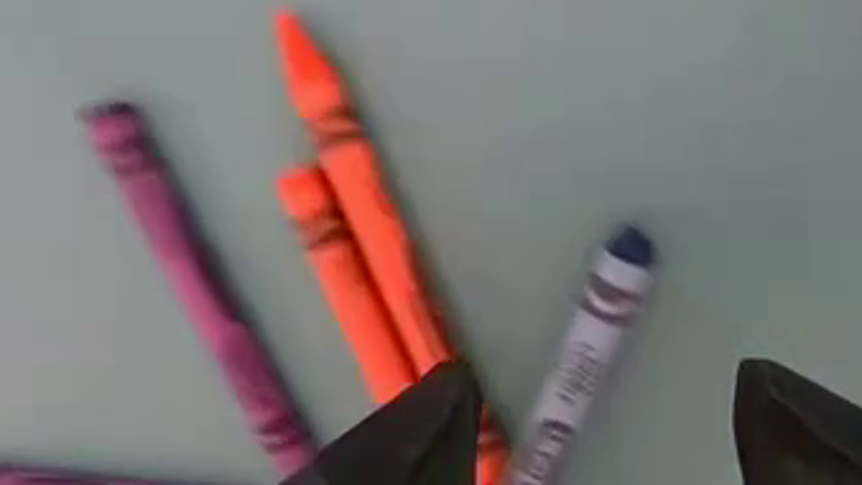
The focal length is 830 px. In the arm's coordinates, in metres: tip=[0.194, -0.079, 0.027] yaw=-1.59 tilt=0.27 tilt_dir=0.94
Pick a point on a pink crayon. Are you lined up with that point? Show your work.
Pink crayon: pixel (118, 126)
Where the gripper would land: (635, 331)
Offset right in the image ≈ -0.094 m
Offset up in the image ≈ 0.034 m
Image right, in the arm's axes = (cos(yaw), sin(yaw)) = (cos(-1.59), sin(-1.59)) = (-0.019, -1.000)
Image up, in the arm's axes = (-sin(yaw), cos(yaw)) = (1.000, -0.019)
Move = offset right × image right + offset up × image up = -0.094 × (-0.019, -1.000) + 0.034 × (1.000, -0.019) = (0.036, 0.093) m
Goal = tip + move = (0.194, -0.079) + (0.036, 0.093) = (0.230, 0.014) m
Distance to move = √(0.036² + 0.093²) = 0.100 m
Lined up (within 0.02 m)? 0.100 ≥ 0.02, so no
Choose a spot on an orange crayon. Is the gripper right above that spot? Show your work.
Orange crayon: pixel (304, 190)
Where the gripper would land: (635, 331)
Offset right in the image ≈ -0.057 m
Offset up in the image ≈ 0.023 m
Image right, in the arm's axes = (cos(yaw), sin(yaw)) = (cos(-1.59), sin(-1.59)) = (-0.019, -1.000)
Image up, in the arm's axes = (-sin(yaw), cos(yaw)) = (1.000, -0.019)
Move = offset right × image right + offset up × image up = -0.057 × (-0.019, -1.000) + 0.023 × (1.000, -0.019) = (0.024, 0.057) m
Goal = tip + move = (0.194, -0.079) + (0.024, 0.057) = (0.218, -0.022) m
Distance to move = √(0.024² + 0.057²) = 0.062 m
Lined up (within 0.02 m)? 0.062 ≥ 0.02, so no
